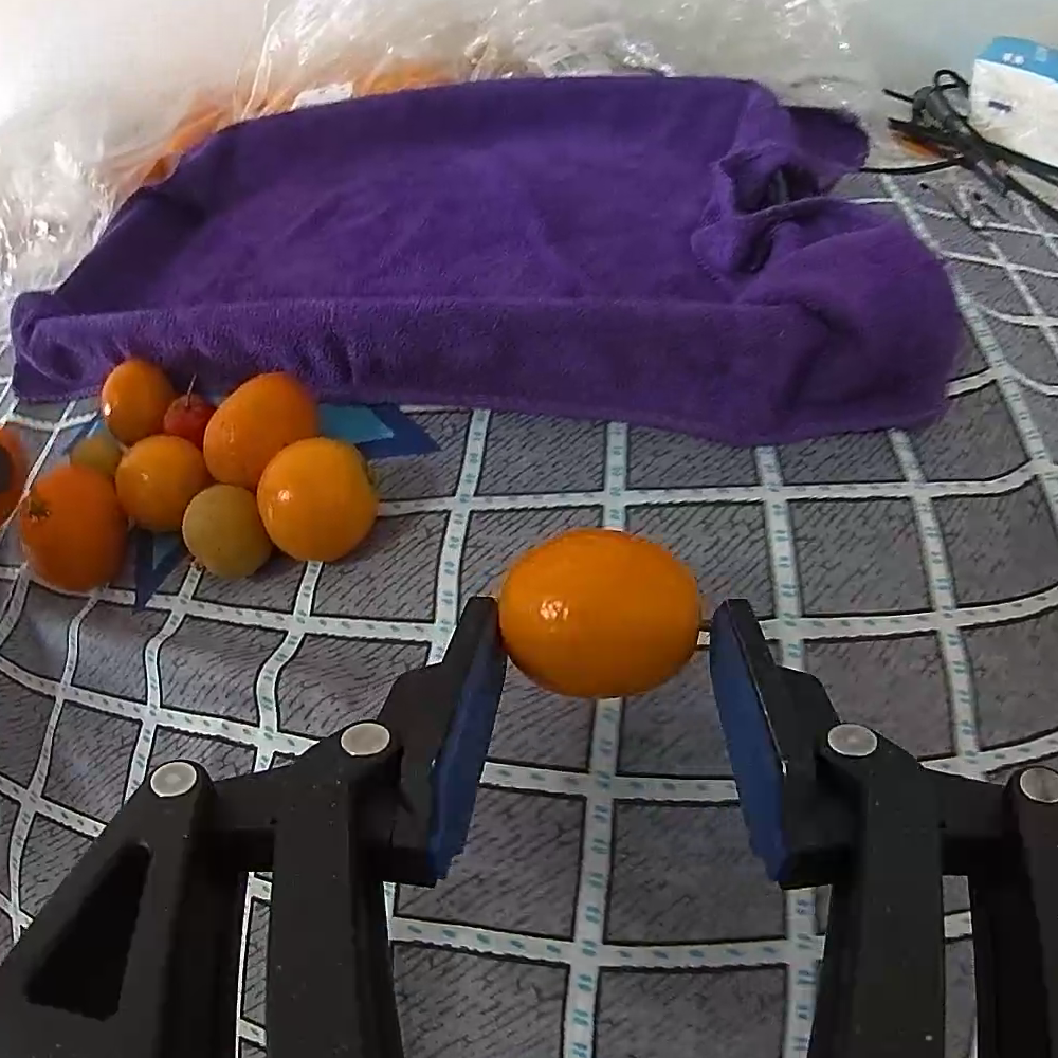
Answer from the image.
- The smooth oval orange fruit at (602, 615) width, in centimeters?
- I'd say 3.5 centimeters.
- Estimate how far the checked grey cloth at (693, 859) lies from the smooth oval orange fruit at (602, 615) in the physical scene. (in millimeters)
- approx 61 millimeters
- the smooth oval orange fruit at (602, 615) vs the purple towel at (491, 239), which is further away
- It would be the purple towel.
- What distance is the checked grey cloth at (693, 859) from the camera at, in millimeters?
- I'd estimate 114 millimeters.
